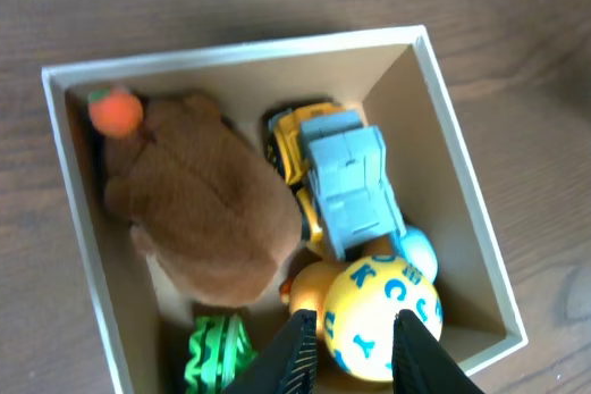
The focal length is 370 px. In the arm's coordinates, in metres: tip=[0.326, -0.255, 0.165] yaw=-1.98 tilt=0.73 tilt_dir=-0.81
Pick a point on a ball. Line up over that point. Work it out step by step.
Ball: pixel (382, 287)
Spot straight below the gripper: (264, 296)
Offset right in the picture ≈ 0.043 m
Offset up in the picture ≈ 0.009 m
Picture right, in the arm's axes = (cos(yaw), sin(yaw)) = (cos(-1.98), sin(-1.98)) = (-0.398, -0.917)
Picture up, in the arm's axes = (-sin(yaw), cos(yaw)) = (0.917, -0.398)
Move = offset right × picture right + offset up × picture up = 0.043 × (-0.398, -0.917) + 0.009 × (0.917, -0.398) = (-0.009, -0.043) m
Goal = tip + move = (0.326, -0.255) + (-0.009, -0.043) = (0.317, -0.298) m
Distance to move = √((-0.009)² + (-0.043)²) = 0.044 m
Lined up before moving (within 0.02 m)? 0.044 ≥ 0.02, so no
